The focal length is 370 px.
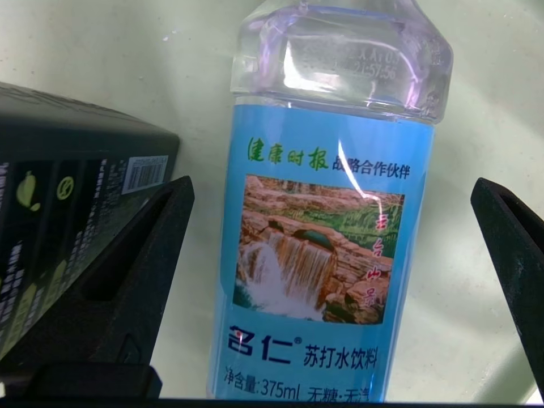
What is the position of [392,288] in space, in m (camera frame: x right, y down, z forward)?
(0.032, 0.022, 0.094)

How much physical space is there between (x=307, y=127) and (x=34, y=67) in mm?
124

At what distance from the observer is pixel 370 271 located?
91 mm

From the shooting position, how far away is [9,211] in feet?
0.214

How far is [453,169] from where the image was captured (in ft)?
0.469

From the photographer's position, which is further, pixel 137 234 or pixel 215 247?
pixel 215 247

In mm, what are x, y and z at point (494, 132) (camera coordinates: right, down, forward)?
(89, -28, 140)

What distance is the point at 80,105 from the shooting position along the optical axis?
119 mm

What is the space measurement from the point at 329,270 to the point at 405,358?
0.308 ft

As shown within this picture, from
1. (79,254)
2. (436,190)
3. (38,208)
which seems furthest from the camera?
(436,190)

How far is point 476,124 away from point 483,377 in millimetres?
110

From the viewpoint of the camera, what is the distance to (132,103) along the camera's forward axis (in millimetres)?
148

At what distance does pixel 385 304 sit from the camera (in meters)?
0.094

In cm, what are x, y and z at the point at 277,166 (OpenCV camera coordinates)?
(0.1, -0.9, 8.9)

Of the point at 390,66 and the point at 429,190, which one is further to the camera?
the point at 429,190

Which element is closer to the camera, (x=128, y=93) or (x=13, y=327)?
(x=13, y=327)

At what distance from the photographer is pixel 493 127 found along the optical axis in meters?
0.139

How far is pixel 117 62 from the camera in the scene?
5.77 inches

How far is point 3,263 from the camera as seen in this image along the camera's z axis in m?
0.068

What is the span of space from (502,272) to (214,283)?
108 millimetres

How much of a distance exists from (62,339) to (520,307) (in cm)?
9.9

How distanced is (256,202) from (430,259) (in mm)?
93

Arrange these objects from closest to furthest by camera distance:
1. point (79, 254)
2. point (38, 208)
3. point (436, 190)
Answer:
point (38, 208) → point (79, 254) → point (436, 190)
